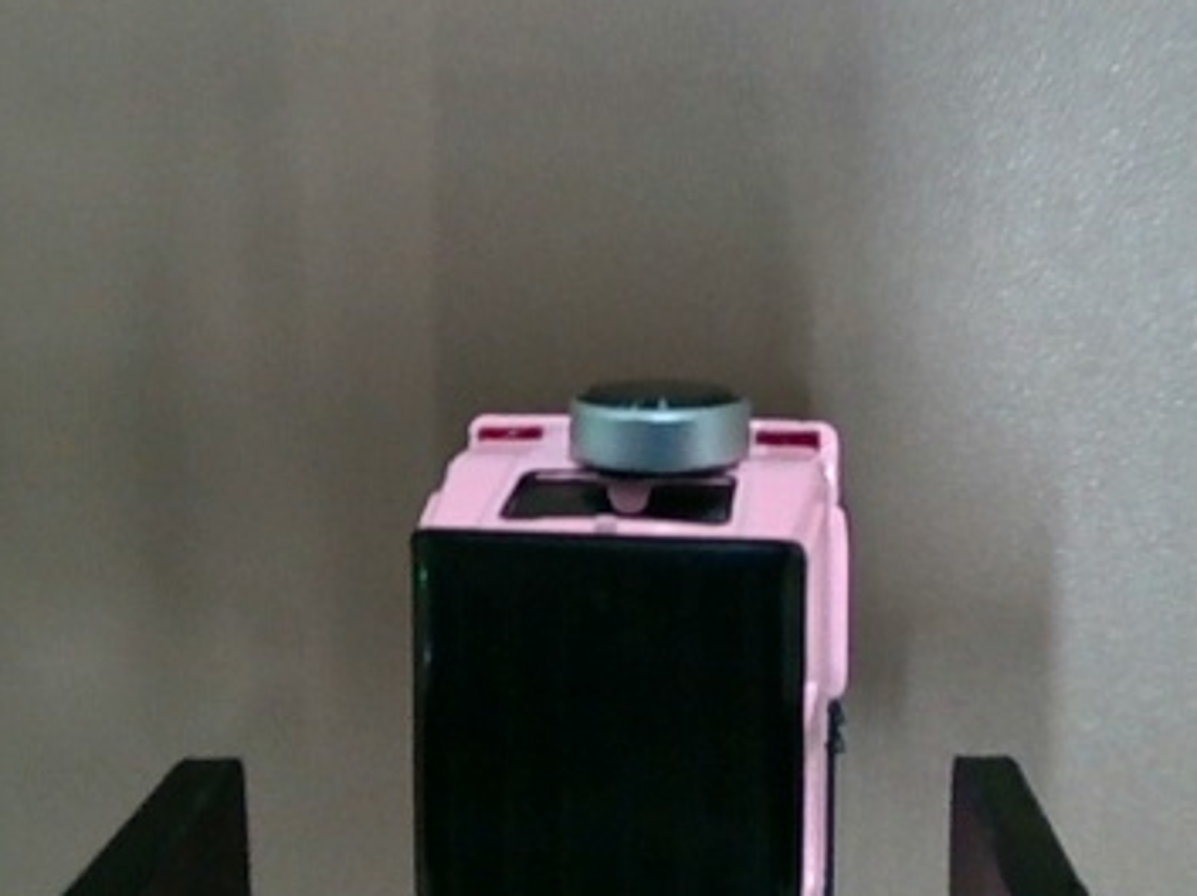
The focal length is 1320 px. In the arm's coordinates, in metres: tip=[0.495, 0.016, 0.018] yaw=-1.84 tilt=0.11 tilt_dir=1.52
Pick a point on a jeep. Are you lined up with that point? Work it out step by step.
Jeep: at (622, 792)
Spot straight below the gripper: (599, 793)
Error right in the image: about 0.008 m
Error up in the image: about 0.014 m
Image right, in the arm's axes = (cos(yaw), sin(yaw)) = (cos(-1.84), sin(-1.84)) = (-0.266, -0.964)
Image up, in the arm's axes = (-sin(yaw), cos(yaw)) = (0.964, -0.266)
Move = error right * image right + error up * image up = 0.008 * (-0.266, -0.964) + 0.014 * (0.964, -0.266) = (0.011, -0.011) m
New position = tip + move = (0.495, 0.016) + (0.011, -0.011) = (0.506, 0.005) m
Distance to move = sqrt(0.011^2 + (-0.011)^2) = 0.016 m
Lined up (within 0.02 m)? 0.016 < 0.02, so yes
